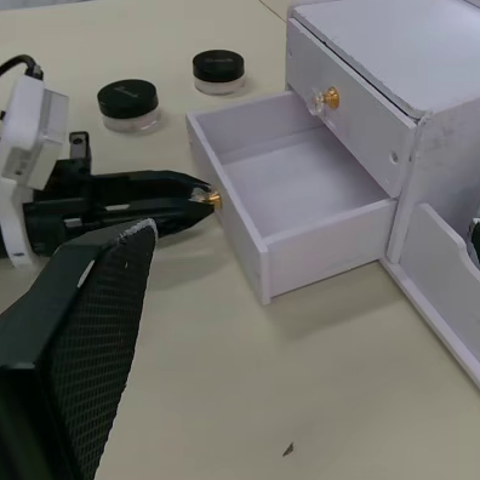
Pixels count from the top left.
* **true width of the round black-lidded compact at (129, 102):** 2 inches.
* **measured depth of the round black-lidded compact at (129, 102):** 16 inches.
